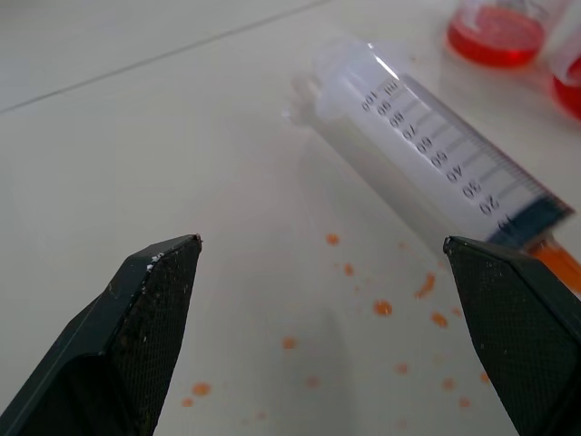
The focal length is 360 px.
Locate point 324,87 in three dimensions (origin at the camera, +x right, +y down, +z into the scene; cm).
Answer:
(1.9, -7.6, 20.4)

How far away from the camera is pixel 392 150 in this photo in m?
0.180

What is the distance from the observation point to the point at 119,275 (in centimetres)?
7.0

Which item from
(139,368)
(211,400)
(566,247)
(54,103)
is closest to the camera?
(139,368)

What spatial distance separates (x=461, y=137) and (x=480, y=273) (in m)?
0.097

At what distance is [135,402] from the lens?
0.063m

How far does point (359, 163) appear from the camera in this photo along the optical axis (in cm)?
19.2

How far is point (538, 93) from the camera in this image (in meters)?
0.227

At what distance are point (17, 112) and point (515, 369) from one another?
26.8 cm

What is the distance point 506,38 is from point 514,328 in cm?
23.1

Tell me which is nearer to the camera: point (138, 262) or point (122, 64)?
point (138, 262)

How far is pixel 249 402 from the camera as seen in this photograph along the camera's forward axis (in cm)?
11.9

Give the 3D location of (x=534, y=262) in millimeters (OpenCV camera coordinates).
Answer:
(52, 9, 75)

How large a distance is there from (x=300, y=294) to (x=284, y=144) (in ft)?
0.294

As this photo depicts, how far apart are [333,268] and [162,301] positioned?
93mm

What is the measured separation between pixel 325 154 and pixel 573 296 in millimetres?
144

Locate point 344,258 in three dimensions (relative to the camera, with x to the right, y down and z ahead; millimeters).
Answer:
(24, 17, 159)

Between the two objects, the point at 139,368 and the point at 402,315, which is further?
the point at 402,315

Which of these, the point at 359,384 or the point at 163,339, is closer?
the point at 163,339

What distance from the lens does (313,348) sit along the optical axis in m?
0.135

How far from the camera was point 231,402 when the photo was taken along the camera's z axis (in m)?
0.118

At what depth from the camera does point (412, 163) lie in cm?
17.2

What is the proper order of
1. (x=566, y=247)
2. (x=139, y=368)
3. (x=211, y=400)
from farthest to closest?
1. (x=566, y=247)
2. (x=211, y=400)
3. (x=139, y=368)
